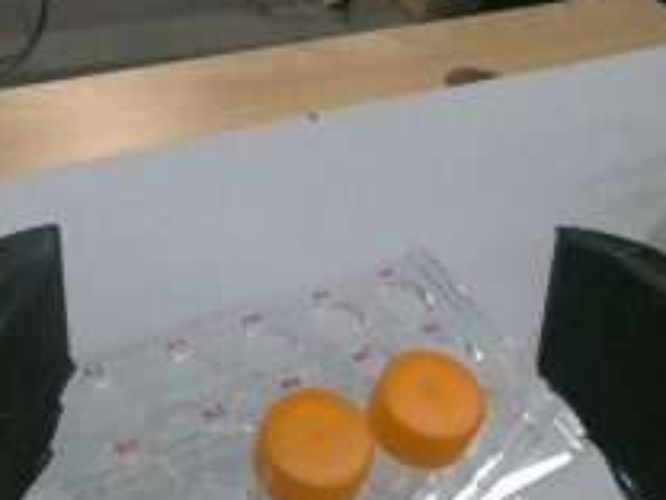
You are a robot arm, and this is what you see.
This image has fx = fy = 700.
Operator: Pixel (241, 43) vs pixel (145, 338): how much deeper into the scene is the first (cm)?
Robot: 150.4 cm
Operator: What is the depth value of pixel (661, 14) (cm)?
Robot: 63.5 cm
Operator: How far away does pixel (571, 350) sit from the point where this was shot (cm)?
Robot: 10.4 cm
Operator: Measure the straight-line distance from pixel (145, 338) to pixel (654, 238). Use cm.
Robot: 25.4 cm
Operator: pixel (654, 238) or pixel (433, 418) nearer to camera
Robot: pixel (433, 418)
